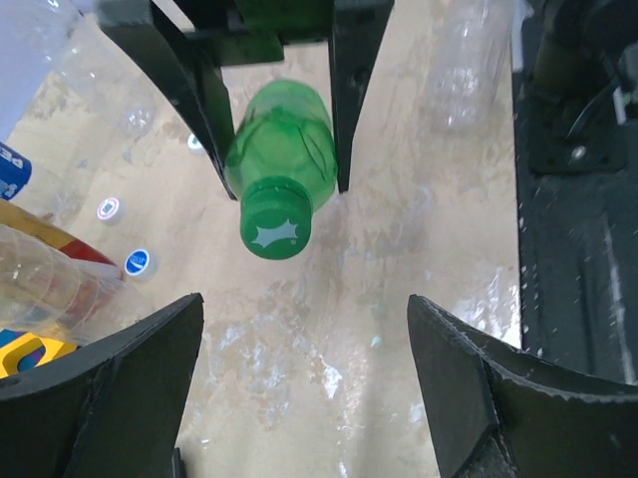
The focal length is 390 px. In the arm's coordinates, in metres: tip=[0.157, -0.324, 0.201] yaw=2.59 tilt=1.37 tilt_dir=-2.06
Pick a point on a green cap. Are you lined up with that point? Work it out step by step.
Green cap: at (275, 204)
Going straight down, the gripper lands at: (378, 385)
Error right in the picture ~ -0.008 m
Error up in the picture ~ 0.038 m
Picture right, in the arm's axes = (cos(yaw), sin(yaw)) = (cos(2.59), sin(2.59)) = (-0.852, 0.524)
Picture up, in the arm's axes = (-sin(yaw), cos(yaw)) = (-0.524, -0.852)
Move = error right * picture right + error up * picture up = -0.008 * (-0.852, 0.524) + 0.038 * (-0.524, -0.852) = (-0.013, -0.037) m
New position = tip + move = (0.157, -0.324) + (-0.013, -0.037) = (0.144, -0.361) m
Distance to move = sqrt((-0.013)**2 + (-0.037)**2) = 0.039 m
Lined up (within 0.02 m)? 0.039 >= 0.02, so no
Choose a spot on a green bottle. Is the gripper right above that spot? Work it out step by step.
Green bottle: at (280, 161)
Going straight down, the gripper lands at: (378, 385)
Error right in the picture ~ -0.012 m
Error up in the picture ~ 0.071 m
Picture right, in the arm's axes = (cos(yaw), sin(yaw)) = (cos(2.59), sin(2.59)) = (-0.852, 0.524)
Picture up, in the arm's axes = (-sin(yaw), cos(yaw)) = (-0.524, -0.852)
Move = error right * picture right + error up * picture up = -0.012 * (-0.852, 0.524) + 0.071 * (-0.524, -0.852) = (-0.027, -0.067) m
New position = tip + move = (0.157, -0.324) + (-0.027, -0.067) = (0.130, -0.391) m
Distance to move = sqrt((-0.027)**2 + (-0.067)**2) = 0.072 m
Lined up (within 0.02 m)? 0.072 >= 0.02, so no
